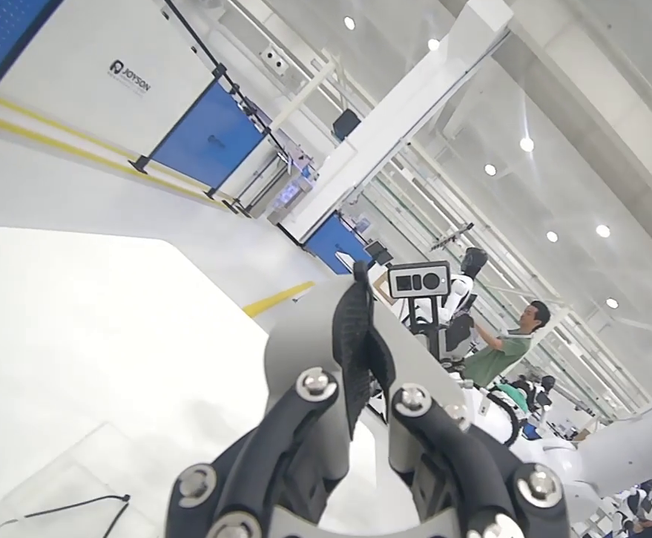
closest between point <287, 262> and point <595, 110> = Point <595, 110>.
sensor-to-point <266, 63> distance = 17.0 ft.
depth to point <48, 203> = 6.1 ft.
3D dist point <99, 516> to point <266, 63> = 19.1 ft.
